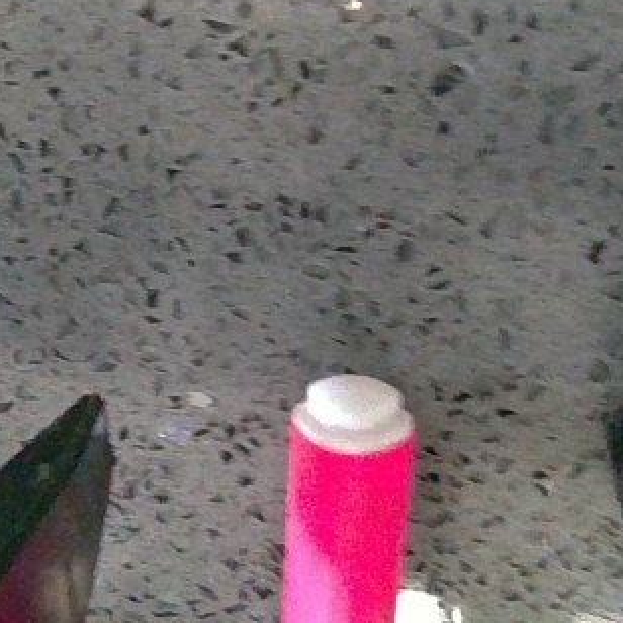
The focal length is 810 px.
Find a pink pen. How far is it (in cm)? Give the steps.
Pixel: (352, 427)
Endpoints: (285, 546), (400, 554)
Size in pixels = sqrt((400 - 285)^2 + (554 - 546)^2) = 115 px
Physical size: about 1.5 cm
Distance from the camera = focal length * physical size / size in pixels = 810 * 1.5 / 115 = 10.6 cm
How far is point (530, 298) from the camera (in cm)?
10.3
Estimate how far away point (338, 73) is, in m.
0.103
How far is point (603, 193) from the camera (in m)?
0.099
